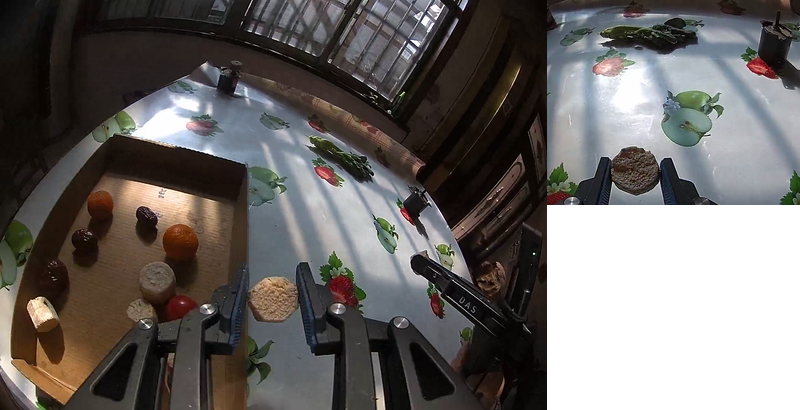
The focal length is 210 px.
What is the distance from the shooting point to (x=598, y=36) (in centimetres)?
42.0

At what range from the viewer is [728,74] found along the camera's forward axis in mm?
305

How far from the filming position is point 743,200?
173 mm

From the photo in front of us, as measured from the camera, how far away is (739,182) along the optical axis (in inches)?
7.34

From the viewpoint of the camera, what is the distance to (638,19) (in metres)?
0.472

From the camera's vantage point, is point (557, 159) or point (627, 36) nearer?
point (557, 159)

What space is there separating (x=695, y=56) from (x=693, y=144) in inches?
6.78

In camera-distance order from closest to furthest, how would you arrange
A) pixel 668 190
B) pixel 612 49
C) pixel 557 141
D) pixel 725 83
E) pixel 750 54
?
pixel 668 190
pixel 557 141
pixel 725 83
pixel 750 54
pixel 612 49

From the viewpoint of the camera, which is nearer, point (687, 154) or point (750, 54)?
point (687, 154)

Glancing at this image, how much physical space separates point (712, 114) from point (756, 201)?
0.116 metres

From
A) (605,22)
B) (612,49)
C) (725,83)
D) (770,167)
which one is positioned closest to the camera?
(770,167)

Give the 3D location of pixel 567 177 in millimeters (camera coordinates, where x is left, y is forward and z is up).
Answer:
(111, 189, -81)

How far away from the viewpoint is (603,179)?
0.090 metres

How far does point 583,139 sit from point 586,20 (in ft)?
1.386

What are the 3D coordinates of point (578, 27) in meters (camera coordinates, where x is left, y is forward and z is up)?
(0.246, 0.477, 0.205)

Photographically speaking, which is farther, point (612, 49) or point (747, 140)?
point (612, 49)

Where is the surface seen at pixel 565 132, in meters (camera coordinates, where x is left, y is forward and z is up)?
(0.137, 0.233, -0.038)

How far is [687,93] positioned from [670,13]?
0.305 meters

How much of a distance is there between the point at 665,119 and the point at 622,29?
0.231 metres

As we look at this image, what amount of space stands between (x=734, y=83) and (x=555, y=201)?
0.275 metres

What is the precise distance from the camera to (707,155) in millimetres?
210

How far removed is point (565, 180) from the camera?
0.185 metres

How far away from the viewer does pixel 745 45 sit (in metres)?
0.369
